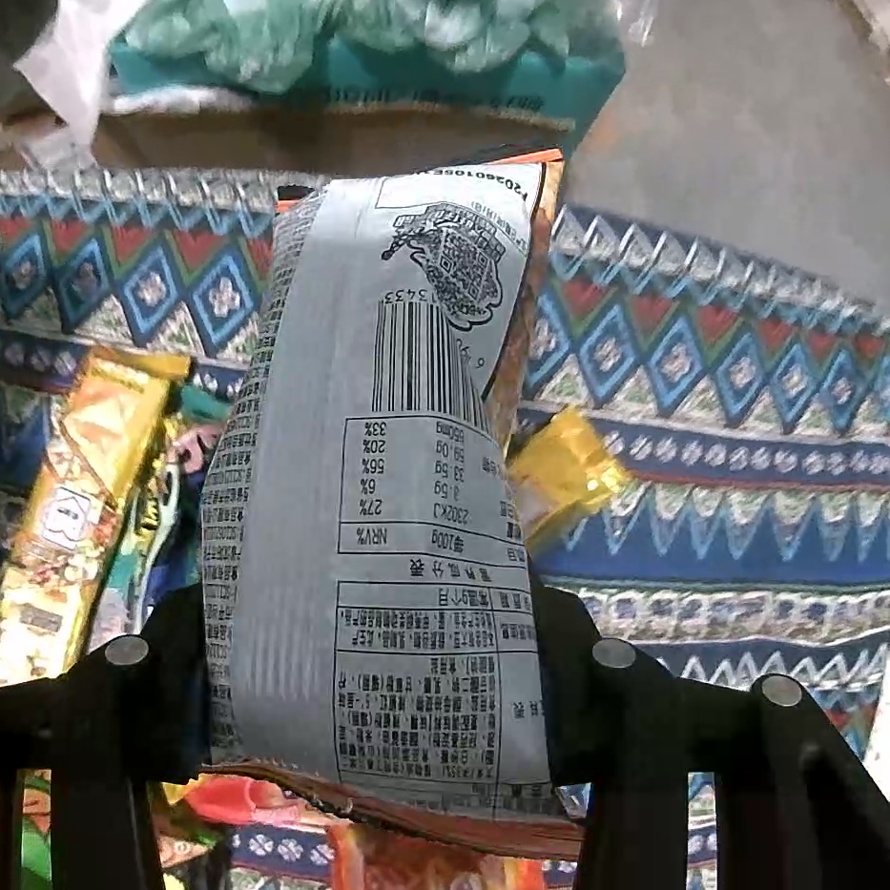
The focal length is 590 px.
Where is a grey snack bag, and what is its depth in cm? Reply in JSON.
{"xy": [386, 494], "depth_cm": 8.6}
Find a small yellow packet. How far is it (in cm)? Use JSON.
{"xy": [572, 470], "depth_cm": 22.4}
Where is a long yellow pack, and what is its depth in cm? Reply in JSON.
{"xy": [81, 504], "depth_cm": 21.1}
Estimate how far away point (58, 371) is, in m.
0.252
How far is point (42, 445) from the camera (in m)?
0.245
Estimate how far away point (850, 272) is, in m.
0.703
